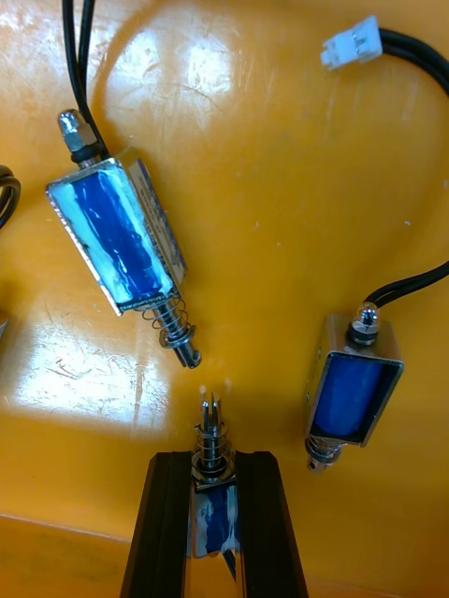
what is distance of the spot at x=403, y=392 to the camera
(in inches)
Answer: 3.8 in
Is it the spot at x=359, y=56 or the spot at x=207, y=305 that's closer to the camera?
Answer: the spot at x=359, y=56
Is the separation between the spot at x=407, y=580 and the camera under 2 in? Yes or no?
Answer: no
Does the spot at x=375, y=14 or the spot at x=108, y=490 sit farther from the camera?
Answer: the spot at x=108, y=490
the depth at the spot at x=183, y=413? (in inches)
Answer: 4.2 in
